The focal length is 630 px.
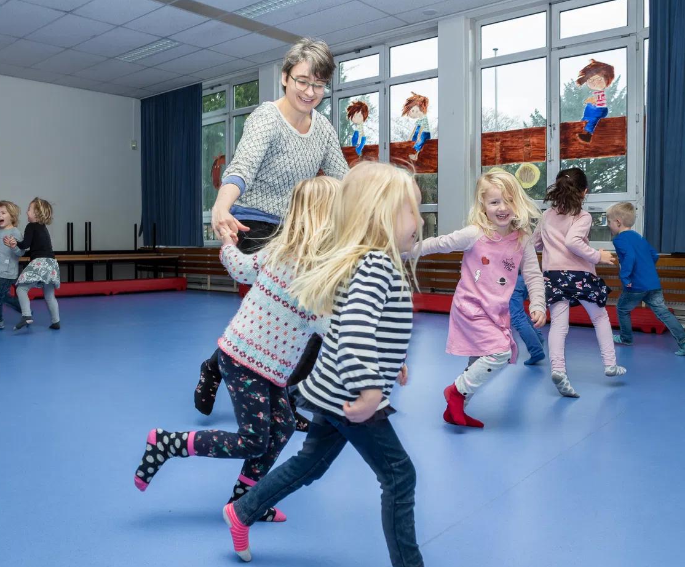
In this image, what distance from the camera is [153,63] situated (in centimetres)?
875

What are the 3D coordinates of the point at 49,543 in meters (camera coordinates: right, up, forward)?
(-0.70, -0.62, 1.52)

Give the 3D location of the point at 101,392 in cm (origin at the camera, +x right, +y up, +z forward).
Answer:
(-117, -53, 310)

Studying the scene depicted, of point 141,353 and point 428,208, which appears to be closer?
point 141,353

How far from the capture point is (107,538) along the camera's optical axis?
5.08ft

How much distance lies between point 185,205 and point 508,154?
5.41 m

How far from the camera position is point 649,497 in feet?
5.92

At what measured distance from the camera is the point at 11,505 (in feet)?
5.72

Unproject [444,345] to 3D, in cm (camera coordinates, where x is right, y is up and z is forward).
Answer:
(75, -45, 464)

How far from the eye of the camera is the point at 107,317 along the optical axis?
623cm

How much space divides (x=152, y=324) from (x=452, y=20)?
453 cm

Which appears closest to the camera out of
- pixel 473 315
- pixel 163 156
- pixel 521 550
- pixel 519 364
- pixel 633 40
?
pixel 521 550

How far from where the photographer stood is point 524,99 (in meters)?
6.70

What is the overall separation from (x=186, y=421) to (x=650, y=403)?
209 centimetres

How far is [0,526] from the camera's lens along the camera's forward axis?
161 centimetres

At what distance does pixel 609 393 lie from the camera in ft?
10.2

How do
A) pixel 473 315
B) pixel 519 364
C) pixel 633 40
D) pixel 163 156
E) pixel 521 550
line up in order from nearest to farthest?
pixel 521 550 → pixel 473 315 → pixel 519 364 → pixel 633 40 → pixel 163 156

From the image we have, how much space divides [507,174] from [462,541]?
155 centimetres

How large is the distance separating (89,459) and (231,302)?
575 centimetres

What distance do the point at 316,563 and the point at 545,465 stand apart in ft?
3.17

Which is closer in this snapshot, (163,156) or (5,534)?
(5,534)

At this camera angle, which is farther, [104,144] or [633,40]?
[104,144]

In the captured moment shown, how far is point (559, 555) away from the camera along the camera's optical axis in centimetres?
147
